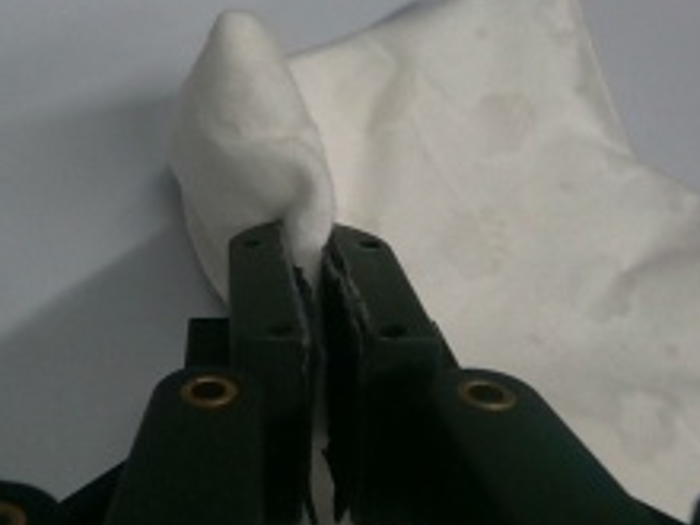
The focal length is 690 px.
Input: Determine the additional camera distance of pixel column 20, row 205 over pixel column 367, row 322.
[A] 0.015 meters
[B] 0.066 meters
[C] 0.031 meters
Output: C
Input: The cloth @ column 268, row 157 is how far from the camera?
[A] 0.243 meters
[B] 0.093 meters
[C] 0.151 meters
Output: B
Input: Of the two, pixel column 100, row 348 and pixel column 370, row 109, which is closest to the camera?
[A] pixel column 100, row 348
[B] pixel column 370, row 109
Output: A
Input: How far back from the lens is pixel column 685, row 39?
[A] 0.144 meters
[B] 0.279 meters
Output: B
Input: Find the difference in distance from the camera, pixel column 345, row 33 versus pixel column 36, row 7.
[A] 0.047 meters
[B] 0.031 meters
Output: A
